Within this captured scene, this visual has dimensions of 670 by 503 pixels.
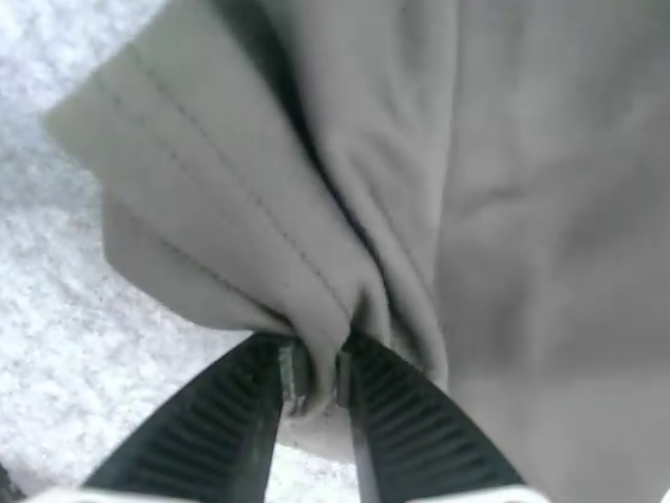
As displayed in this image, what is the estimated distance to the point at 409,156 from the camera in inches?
4.63

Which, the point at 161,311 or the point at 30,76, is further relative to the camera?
the point at 161,311

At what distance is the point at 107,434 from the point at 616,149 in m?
0.182

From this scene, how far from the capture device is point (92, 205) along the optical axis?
0.137 meters

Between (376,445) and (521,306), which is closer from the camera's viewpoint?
(376,445)

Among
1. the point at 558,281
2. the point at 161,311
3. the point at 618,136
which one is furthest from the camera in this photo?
the point at 161,311

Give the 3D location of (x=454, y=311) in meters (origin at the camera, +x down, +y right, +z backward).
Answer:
(0.016, 0.032, -0.144)

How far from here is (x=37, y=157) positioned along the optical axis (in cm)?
13.0

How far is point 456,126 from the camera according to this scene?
0.114m

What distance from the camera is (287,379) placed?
12.1 centimetres

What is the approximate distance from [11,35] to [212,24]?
46 millimetres

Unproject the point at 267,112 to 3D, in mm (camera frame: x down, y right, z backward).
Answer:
(-29, -14, -111)

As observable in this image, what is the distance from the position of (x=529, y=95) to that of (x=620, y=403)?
0.097m

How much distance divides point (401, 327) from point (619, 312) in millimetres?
56

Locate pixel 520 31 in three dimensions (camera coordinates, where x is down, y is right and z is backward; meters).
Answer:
(-0.042, 0.035, -0.101)

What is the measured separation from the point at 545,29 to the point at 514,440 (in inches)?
4.82

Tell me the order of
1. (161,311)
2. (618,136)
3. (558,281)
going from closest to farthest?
(618,136), (558,281), (161,311)

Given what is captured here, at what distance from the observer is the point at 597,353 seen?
0.474 ft

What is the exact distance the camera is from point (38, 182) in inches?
5.30

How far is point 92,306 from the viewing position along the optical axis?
0.158 metres

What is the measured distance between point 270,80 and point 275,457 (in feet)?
0.439

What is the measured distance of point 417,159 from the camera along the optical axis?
118 mm
